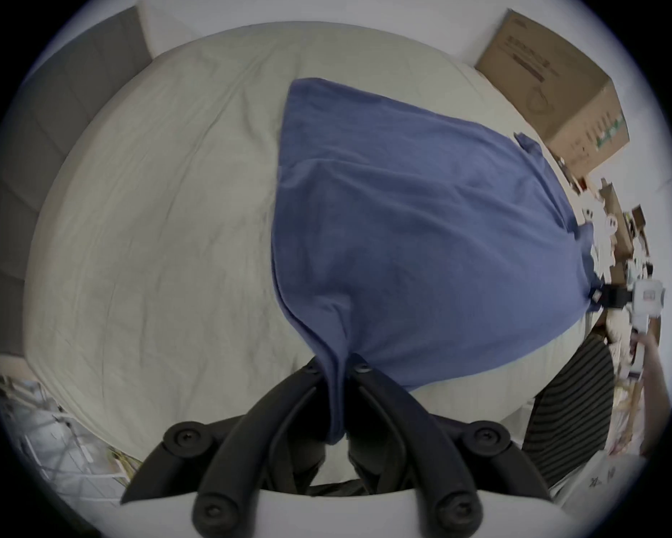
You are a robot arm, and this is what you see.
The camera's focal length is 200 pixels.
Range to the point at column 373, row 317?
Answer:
I'd say 13.3 cm.
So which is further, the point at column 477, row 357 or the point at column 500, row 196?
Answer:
The point at column 500, row 196 is the farther one.
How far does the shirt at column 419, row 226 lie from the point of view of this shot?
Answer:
Close to 15.5 cm.
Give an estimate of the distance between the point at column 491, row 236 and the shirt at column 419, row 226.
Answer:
roughly 9.1 cm
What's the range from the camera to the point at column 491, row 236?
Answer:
That's 16.8 cm.
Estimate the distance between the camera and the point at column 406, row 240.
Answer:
Around 15.2 cm.
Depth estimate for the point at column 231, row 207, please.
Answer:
I'd estimate 13.5 cm.
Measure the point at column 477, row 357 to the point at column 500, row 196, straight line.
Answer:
Around 18.5 cm.
